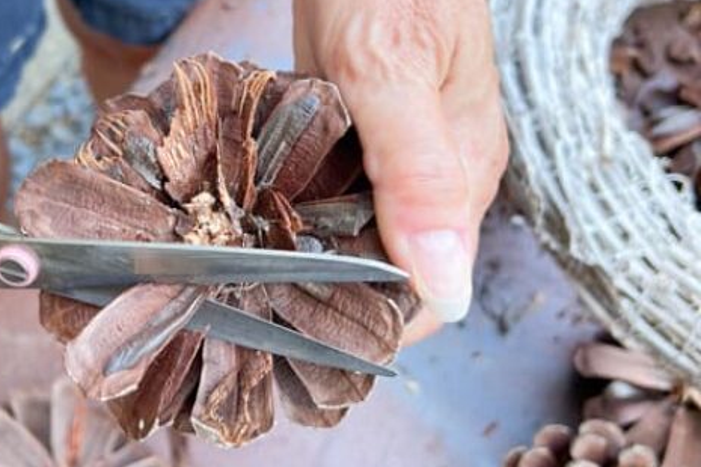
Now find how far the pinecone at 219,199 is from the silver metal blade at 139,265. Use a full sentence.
In the real scene, the silver metal blade at 139,265 and the pinecone at 219,199 are separated by 2.7 centimetres, point to point.
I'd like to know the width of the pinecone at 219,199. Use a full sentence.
For the pinecone at 219,199, the width is 9.3 centimetres.
